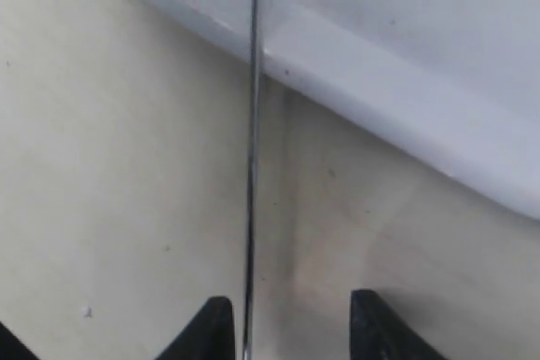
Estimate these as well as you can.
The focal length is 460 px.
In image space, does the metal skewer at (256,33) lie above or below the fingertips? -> above
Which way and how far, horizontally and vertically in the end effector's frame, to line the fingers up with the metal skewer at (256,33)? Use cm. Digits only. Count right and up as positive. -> (-0.9, 7.4)
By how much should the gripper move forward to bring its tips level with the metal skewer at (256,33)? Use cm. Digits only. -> 2.4
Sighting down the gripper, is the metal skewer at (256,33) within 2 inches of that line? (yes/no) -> no
